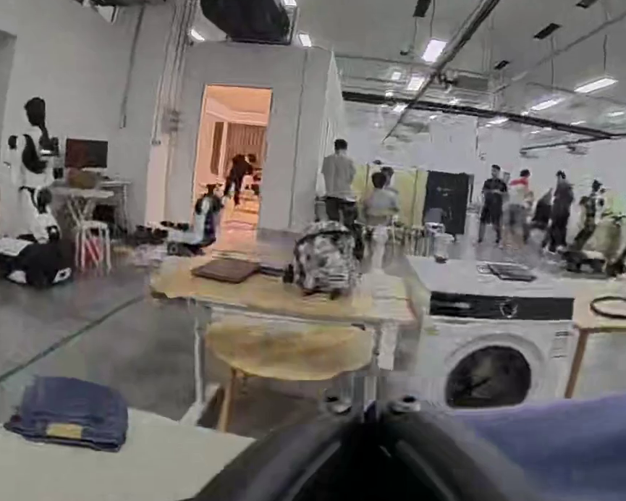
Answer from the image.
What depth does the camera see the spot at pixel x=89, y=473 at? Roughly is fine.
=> approximately 0.7 m
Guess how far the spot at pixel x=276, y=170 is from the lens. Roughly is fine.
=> approximately 6.2 m
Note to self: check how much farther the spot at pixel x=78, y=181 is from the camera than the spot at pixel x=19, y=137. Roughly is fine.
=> approximately 1.7 m
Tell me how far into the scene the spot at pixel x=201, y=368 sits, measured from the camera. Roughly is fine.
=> approximately 1.8 m
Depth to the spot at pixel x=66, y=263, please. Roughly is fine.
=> approximately 3.3 m
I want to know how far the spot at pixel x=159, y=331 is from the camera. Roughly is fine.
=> approximately 2.8 m
